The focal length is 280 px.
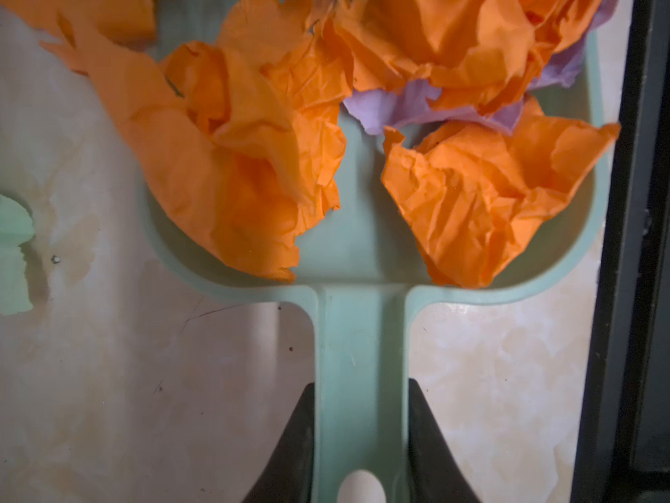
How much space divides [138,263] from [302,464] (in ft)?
0.329

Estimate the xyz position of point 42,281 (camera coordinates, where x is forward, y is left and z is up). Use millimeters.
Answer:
(126, 120, -11)

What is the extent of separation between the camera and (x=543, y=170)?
0.075 m

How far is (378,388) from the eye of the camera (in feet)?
0.255

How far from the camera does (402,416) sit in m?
0.075

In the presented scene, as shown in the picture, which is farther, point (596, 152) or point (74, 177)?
point (74, 177)

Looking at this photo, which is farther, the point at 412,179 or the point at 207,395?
the point at 207,395

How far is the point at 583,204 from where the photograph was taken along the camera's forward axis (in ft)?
0.245

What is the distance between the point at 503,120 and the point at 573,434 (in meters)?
0.138

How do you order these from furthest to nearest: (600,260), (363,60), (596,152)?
(600,260)
(363,60)
(596,152)

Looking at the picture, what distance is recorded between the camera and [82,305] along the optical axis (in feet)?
0.416

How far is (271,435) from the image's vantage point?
5.18 inches

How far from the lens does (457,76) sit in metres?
0.077

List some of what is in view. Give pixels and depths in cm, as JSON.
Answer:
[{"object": "marbled table", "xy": [101, 369], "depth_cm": 13.1}, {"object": "dustpan", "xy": [359, 332], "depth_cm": 8.1}]

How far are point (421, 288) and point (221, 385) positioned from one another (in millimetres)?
101

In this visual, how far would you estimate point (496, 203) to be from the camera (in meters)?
0.076

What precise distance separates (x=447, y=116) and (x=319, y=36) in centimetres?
4.9

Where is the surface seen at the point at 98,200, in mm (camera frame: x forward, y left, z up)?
(120, 95, 19)
